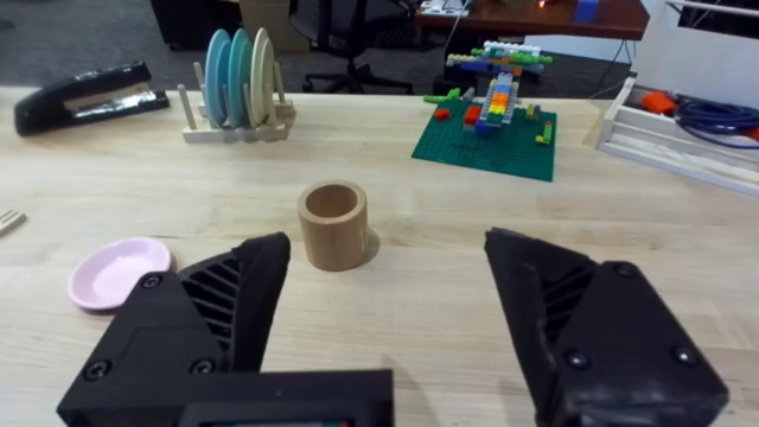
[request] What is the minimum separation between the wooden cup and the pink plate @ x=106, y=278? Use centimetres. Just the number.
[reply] 11.9
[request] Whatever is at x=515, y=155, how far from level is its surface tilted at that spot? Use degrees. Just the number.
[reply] 1
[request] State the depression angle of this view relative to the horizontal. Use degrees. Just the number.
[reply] 41
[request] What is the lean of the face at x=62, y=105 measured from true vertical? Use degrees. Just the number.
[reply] 3
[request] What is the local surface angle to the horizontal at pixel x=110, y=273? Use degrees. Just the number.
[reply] 2
